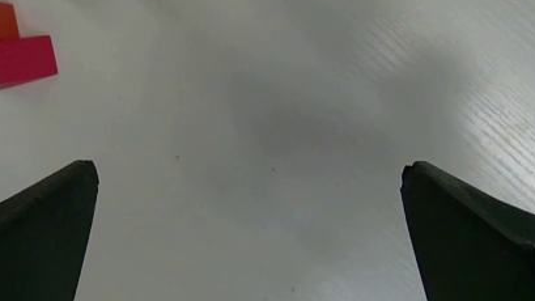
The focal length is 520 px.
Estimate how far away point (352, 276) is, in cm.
31.3
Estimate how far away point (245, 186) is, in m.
0.332
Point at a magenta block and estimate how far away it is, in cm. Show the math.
Position in the image: (20, 60)
Edges: (18, 38), (27, 82)
Size in pixels = sqrt((27 - 18)**2 + (82 - 38)**2) = 45 px
Actual size ~ 3.1 cm
Depth = focal length * actual size / size in pixels = 520 * 3.1 / 45 = 35.8 cm
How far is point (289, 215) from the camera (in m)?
0.324
